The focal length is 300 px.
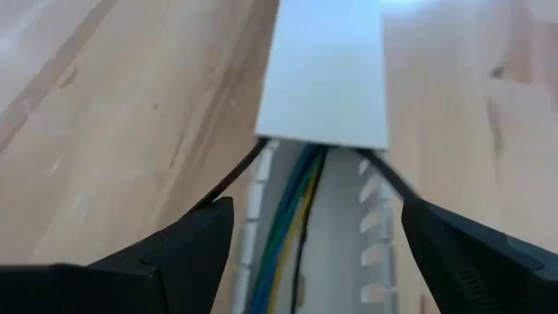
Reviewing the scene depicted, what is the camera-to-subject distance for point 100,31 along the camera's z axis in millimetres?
210

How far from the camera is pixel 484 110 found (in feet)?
0.658

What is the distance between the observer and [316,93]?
0.129 meters

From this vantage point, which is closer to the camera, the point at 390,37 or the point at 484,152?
the point at 484,152

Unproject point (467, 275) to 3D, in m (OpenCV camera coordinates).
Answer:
(0.043, 0.027, 0.066)

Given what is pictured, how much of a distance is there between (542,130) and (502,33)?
9.4cm

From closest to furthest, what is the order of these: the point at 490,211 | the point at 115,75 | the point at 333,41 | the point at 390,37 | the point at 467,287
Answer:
the point at 467,287 < the point at 333,41 < the point at 490,211 < the point at 115,75 < the point at 390,37

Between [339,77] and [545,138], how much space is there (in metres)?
0.164

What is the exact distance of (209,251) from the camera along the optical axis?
8.2cm

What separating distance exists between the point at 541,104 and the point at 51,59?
33.7 cm

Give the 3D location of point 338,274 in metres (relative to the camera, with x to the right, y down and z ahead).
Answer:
(0.029, 0.057, 0.143)

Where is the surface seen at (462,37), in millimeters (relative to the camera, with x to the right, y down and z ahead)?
(147, -96, 234)

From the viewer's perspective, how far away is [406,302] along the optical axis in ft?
0.461

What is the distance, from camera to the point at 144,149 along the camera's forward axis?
0.170 m

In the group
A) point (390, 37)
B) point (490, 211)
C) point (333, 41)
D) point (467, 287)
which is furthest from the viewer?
point (390, 37)

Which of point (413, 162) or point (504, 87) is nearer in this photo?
point (413, 162)

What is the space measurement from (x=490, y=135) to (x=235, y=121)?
16.6 centimetres

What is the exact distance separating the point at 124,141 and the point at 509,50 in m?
0.288

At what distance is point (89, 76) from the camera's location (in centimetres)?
19.1

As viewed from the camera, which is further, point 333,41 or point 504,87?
point 504,87

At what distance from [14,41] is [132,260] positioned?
22.4 centimetres

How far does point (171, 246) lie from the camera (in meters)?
0.068

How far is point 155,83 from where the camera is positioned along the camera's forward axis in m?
0.192
